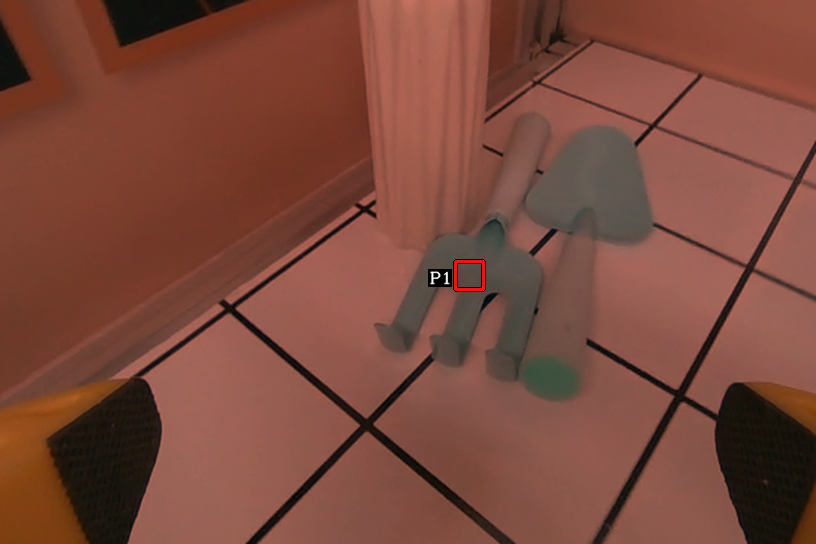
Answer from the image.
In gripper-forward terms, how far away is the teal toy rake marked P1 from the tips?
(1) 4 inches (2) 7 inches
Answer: 2
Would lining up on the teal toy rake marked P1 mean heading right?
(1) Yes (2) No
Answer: 1
